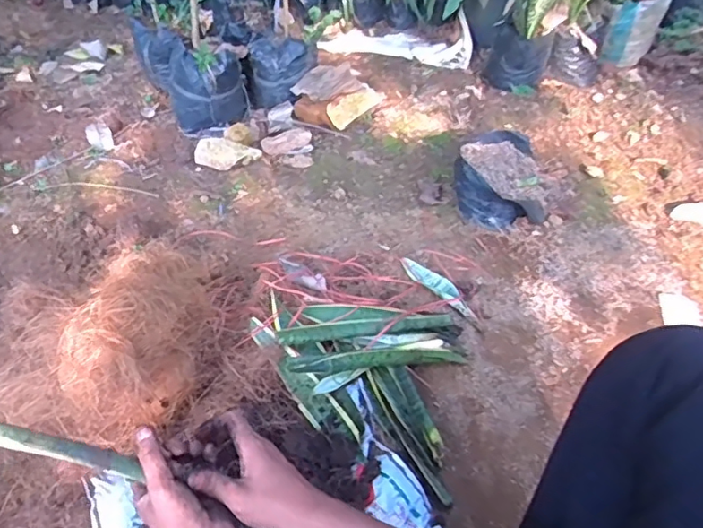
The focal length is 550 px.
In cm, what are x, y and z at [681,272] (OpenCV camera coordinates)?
(57.3, 1.4, 101.5)

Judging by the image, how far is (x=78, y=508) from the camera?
729 mm

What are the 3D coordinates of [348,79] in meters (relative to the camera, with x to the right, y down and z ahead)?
(-0.011, -0.438, 1.313)

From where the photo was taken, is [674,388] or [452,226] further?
[452,226]

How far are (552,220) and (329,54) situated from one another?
2.835 feet

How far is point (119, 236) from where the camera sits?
3.594 feet

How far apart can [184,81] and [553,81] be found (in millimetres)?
921

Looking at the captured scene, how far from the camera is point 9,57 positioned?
1.629m

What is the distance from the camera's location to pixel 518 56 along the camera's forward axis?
4.837ft

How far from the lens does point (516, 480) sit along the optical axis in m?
0.754

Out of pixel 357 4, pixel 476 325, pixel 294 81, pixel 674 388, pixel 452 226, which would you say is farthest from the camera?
pixel 357 4

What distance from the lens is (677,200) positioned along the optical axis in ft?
3.770

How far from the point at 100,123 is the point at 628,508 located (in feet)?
4.566

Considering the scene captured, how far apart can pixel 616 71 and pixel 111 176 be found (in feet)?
4.208

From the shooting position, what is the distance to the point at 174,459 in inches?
18.97

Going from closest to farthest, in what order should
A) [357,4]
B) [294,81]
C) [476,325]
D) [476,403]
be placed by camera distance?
[476,403] < [476,325] < [294,81] < [357,4]

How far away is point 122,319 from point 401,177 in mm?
723

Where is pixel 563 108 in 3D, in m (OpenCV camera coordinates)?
(0.509, -0.376, 1.389)

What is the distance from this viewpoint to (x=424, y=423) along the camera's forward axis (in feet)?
2.551

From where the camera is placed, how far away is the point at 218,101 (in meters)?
1.290

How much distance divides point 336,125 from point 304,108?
3.45 inches

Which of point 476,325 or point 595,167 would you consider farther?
point 595,167

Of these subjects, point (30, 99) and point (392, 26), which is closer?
point (30, 99)
